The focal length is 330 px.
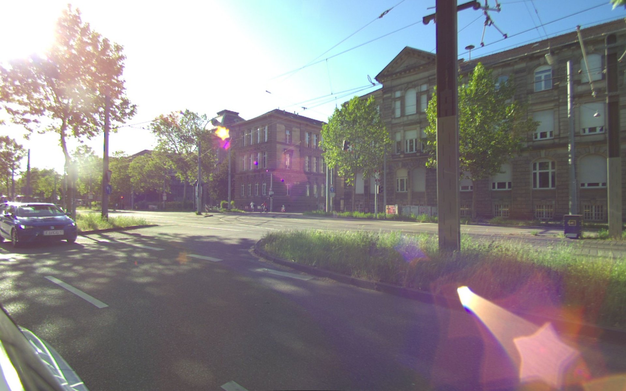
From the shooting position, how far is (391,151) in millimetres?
36726

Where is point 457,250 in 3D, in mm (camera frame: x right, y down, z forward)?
(2821, 1029, 6149)

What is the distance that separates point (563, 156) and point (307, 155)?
134 feet

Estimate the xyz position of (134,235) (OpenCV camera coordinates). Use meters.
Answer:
(-8.02, 1.83, 15.04)

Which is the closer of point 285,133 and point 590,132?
point 590,132

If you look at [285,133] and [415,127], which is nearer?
[415,127]

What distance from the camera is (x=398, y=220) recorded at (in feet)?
96.7

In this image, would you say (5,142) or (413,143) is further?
(5,142)

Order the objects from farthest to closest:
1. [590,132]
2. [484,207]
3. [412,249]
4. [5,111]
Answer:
[484,207] > [590,132] > [5,111] > [412,249]

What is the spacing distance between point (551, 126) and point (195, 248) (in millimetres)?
33429

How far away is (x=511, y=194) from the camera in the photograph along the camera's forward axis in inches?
1260

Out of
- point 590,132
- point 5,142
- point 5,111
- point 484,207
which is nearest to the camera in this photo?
point 5,111

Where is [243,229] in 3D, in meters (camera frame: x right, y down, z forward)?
(-3.27, 1.75, 16.43)

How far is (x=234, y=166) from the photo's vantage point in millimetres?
67459

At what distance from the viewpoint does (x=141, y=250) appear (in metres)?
9.98

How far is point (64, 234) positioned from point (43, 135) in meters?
11.7

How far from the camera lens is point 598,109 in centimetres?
2768

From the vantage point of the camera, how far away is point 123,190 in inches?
2934

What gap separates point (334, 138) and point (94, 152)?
52.7 metres

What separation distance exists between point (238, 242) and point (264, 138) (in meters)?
48.7

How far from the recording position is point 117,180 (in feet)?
239

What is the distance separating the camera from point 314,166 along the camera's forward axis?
6486 cm

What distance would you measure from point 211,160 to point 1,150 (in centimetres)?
3056
